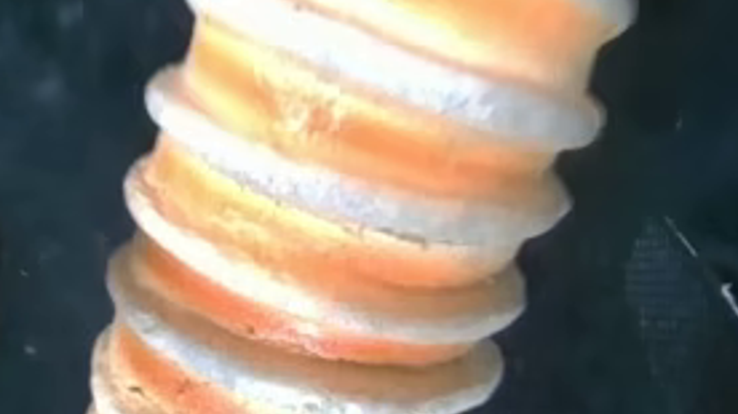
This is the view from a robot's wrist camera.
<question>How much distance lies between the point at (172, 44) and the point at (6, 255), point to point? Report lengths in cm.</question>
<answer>5.0 centimeters</answer>
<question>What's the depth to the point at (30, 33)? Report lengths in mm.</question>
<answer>135 millimeters</answer>
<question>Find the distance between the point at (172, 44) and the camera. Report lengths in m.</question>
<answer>0.136 meters</answer>
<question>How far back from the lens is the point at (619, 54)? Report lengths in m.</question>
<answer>0.139 meters</answer>
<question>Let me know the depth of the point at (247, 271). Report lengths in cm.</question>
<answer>10.0 centimeters</answer>
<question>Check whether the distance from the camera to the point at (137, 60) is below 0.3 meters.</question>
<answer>Yes</answer>
